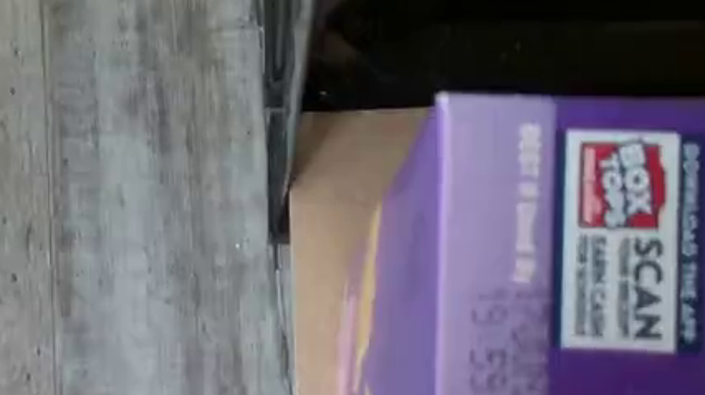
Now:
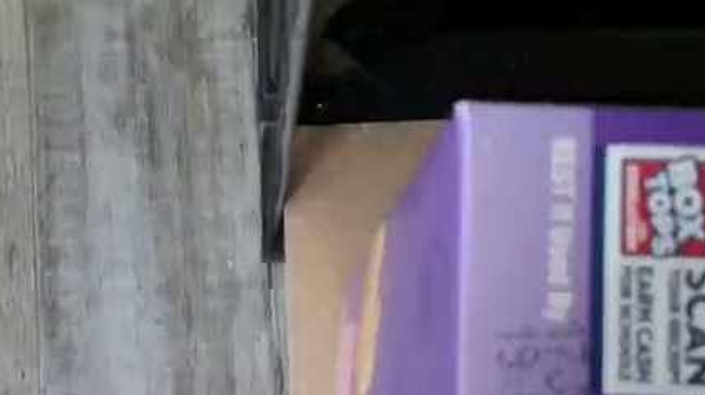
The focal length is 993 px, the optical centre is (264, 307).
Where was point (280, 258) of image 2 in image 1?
[285, 239]
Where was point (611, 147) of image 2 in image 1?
[570, 133]
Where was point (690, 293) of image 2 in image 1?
[638, 259]
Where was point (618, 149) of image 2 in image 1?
[576, 134]
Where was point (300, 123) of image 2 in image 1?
[304, 110]
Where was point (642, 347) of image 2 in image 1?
[596, 306]
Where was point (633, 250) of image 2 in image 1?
[589, 222]
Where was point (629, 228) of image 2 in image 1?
[586, 203]
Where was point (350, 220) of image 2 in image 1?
[352, 203]
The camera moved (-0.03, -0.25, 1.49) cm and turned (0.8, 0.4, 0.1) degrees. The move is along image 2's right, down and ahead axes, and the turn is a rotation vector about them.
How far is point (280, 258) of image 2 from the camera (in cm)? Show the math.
Same point in image 1: (285, 239)
Lens distortion: small
Corrected for the turn = (285, 239) rotated by (-0.8, -0.4, -0.1) degrees = (278, 253)
Parallax in y = 253 − 258 = -5 px, too small to triangulate
Estimated depth ≈ 36.6 cm
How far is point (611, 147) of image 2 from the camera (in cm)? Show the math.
Same point in image 1: (570, 133)
Lens distortion: small
Corrected for the turn = (570, 133) rotated by (-0.8, -0.4, -0.1) degrees = (561, 147)
Parallax in x = 561 − 611 = -50 px
Pixels from centre = 561 − 264 = 297 px
Depth = (focal length × move right − pixels from centre × move ahead) / parallax = (993 × (-0.03) − 297 × 1.49) / (-50) = (-29.79 − 442.53) / (-50) = -472.32 / (-50) = 9.4 cm
